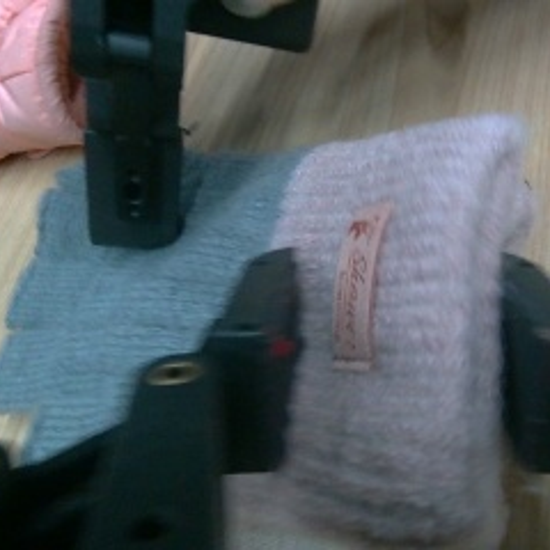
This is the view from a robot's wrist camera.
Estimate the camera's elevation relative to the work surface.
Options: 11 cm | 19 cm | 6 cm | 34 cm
11 cm
